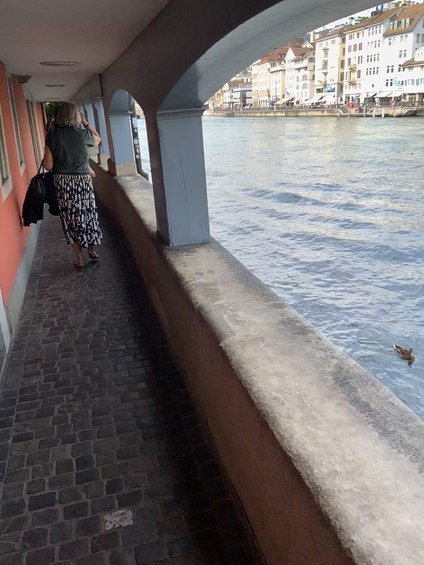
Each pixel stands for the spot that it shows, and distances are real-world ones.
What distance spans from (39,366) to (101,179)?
255 cm

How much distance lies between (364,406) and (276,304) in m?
0.84

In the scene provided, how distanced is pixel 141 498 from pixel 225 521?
36 cm

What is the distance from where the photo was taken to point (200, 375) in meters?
2.20

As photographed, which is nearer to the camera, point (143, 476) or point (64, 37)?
point (143, 476)

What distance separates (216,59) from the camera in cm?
185

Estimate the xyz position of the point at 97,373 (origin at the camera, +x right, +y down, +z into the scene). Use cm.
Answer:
(-70, 59, 287)

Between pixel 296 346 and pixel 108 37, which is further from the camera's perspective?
pixel 108 37

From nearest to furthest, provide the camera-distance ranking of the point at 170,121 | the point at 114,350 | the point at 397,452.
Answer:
1. the point at 397,452
2. the point at 170,121
3. the point at 114,350

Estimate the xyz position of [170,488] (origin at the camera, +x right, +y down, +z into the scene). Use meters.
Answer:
(-0.17, 0.88, 1.96)

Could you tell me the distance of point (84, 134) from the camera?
4.63 meters

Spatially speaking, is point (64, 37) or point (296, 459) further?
point (64, 37)

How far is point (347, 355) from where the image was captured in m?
1.76

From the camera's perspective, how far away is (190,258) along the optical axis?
113 inches

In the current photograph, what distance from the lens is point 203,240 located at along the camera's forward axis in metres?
3.17

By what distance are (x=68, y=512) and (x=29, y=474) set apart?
32 centimetres

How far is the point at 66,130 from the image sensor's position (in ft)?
14.9

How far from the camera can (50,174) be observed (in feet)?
15.3

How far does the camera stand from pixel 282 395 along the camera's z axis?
1.49 m

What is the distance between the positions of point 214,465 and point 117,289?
2484 millimetres

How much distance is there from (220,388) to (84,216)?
339cm

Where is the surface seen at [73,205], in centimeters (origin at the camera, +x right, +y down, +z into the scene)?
(-140, -72, 477)

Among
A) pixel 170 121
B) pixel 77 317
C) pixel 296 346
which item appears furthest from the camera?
pixel 77 317
